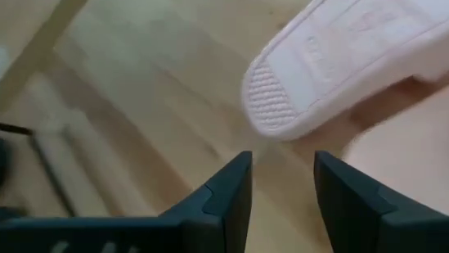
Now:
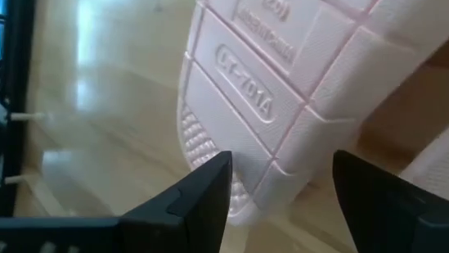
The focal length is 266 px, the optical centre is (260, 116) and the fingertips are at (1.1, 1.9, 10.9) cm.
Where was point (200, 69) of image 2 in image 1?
[289, 44]
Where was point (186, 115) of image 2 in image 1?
[261, 67]
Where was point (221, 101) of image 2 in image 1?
[299, 64]
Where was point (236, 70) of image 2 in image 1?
[315, 52]
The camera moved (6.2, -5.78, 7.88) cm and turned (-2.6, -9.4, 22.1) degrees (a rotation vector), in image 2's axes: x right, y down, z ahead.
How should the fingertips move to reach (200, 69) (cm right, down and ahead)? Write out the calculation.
In image 1: (289, 44)
Lens distortion: small
With the camera's turn undone = (289, 44) rotated by (2.6, 9.4, -22.1) degrees = (301, 15)
Shift in x = 301 − 200 = 101 px
Pixels from centre = 301 − 260 = 41 px
Depth = (focal length × move right − pixels from centre × move ahead) ÷ shift = (266 × 6.2 − 41 × 7.88) ÷ 101 = (1649.2 − 323.08) ÷ 101 = 1326.12 ÷ 101 = 13.1 cm
Right of the camera = (x − centre x) × depth ÷ focal length = (200 − 260) × 13.1 ÷ 266 = -3.0 cm
Down from the camera = (y − centre y) × depth ÷ focal length = (69 − 116) × 13.1 ÷ 266 = -2.3 cm
Offset = (right, down, depth) − fingertips = (-3.0, -2.3, 13.1) − (1.1, 1.9, 10.9) = (-4.1, -4.2, 2.2) cm
Would the fingertips close on that exact spot? no
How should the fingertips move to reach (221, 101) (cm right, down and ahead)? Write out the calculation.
In image 1: (299, 64)
Lens distortion: small
With the camera's turn undone = (299, 64) rotated by (2.6, 9.4, -22.1) degrees = (318, 30)
Shift in x = 318 − 221 = 97 px
Pixels from centre = 318 − 260 = 58 px
Depth = (focal length × move right − pixels from centre × move ahead) ÷ shift = (266 × 6.2 − 58 × 7.88) ÷ 97 = (1649.2 − 457.04) ÷ 97 = 1192.16 ÷ 97 = 12.3 cm
Right of the camera = (x − centre x) × depth ÷ focal length = (221 − 260) × 12.3 ÷ 266 = -1.8 cm
Down from the camera = (y − centre y) × depth ÷ focal length = (101 − 116) × 12.3 ÷ 266 = -0.7 cm
Offset = (right, down, depth) − fingertips = (-1.8, -0.7, 12.3) − (1.1, 1.9, 10.9) = (-2.9, -2.6, 1.4) cm
Would the fingertips close on that exact spot? no
